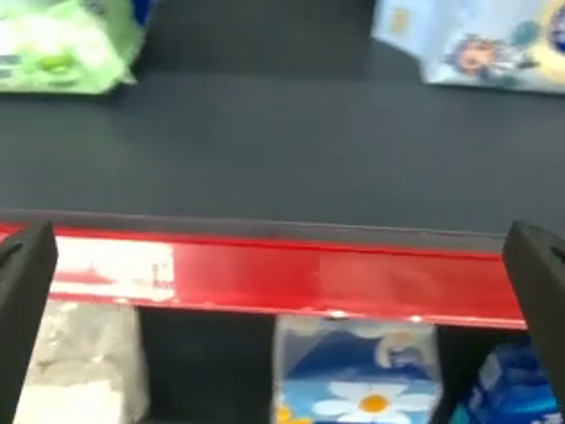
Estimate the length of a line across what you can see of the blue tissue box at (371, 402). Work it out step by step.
True size ≈ 13.6 cm
Edge pixels: (276, 397), (435, 406)
Size in the image = √((435 - 276)² + (406 - 397)²) = 159 px
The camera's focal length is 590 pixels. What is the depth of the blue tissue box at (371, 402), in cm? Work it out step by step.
Depth = focal length × true size / size in the image = 590 × 13.6 / 159 = 50.5 cm
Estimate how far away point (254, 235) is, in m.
0.298
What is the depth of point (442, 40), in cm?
37.3
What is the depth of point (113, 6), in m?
0.370
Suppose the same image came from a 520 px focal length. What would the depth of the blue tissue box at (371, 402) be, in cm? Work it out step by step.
Depth = focal length × true size / size in the image = 520 × 13.6 / 159 = 44.5 cm
